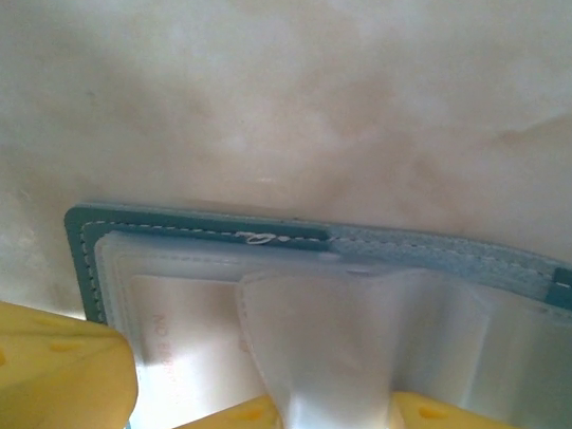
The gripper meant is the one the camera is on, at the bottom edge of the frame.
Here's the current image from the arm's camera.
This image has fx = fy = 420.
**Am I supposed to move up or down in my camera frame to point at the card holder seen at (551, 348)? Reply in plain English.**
To face the card holder head-on, the arm should shift in its camera frame up.

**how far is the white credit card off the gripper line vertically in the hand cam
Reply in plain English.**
In the gripper frame, the white credit card's up/down displacement from the approach line is 0.2 inches up.

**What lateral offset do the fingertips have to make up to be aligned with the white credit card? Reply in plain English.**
For the fingers to line up with the white credit card, the hand should shift 1.4 inches left.

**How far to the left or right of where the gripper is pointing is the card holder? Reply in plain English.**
Measured left/right from the fingertips, the card holder sits 1.7 inches right.

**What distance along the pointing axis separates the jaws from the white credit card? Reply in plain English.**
For the fingertips to be even with the white credit card, the arm must advance 0.4 inches.

